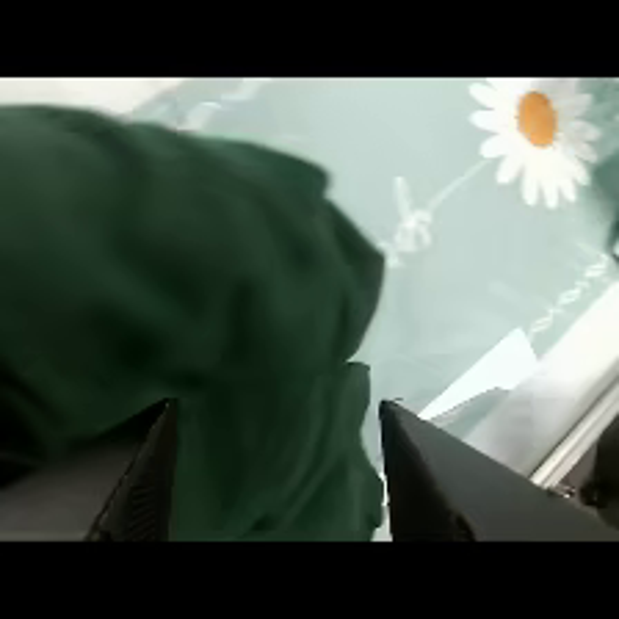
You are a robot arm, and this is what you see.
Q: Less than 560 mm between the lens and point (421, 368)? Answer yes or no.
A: Yes.
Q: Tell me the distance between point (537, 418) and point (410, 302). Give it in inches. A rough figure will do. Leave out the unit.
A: 5
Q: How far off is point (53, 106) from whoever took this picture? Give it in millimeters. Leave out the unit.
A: 309
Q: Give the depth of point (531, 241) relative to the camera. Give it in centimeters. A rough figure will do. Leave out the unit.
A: 46
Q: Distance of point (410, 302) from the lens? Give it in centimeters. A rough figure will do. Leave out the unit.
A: 41
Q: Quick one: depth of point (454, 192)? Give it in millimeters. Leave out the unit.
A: 432
